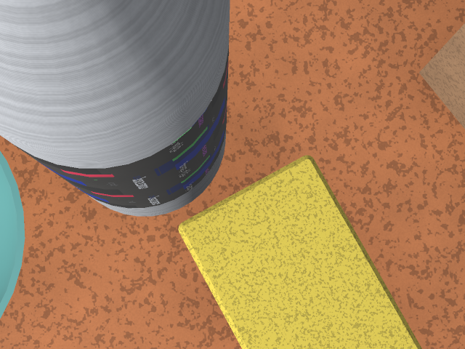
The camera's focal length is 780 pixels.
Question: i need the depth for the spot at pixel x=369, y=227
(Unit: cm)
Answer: 36.5

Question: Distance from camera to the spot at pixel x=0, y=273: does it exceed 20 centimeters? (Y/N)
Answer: Y

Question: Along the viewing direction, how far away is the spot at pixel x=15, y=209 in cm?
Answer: 33.0

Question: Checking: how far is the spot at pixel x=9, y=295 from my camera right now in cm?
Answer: 32.4

